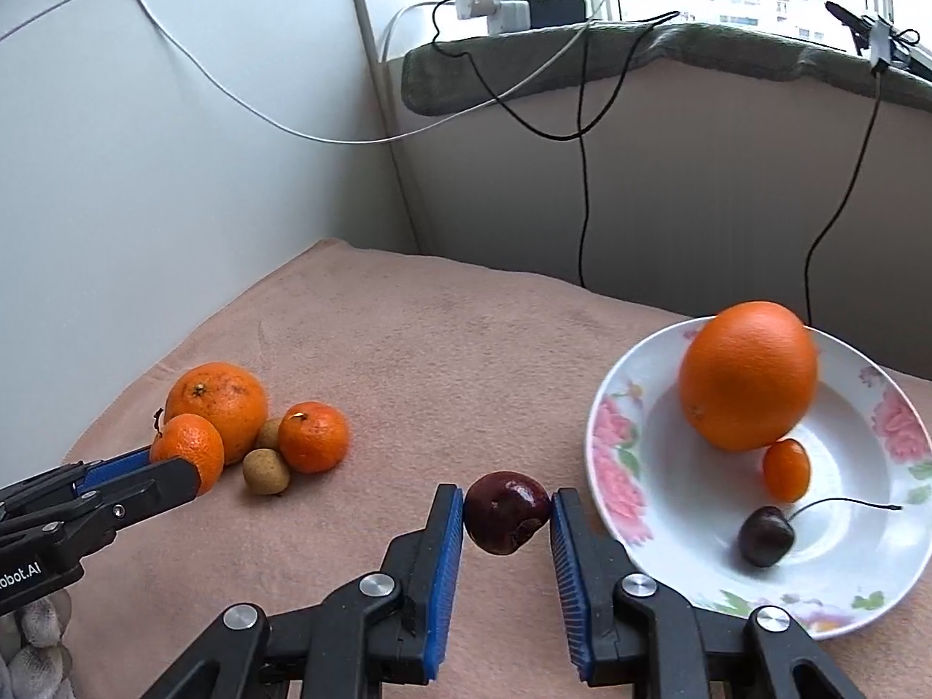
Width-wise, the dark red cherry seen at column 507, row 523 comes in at 0.023 m.
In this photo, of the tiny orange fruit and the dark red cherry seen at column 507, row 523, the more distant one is the tiny orange fruit.
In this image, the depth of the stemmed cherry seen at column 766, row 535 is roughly 0.149 m.
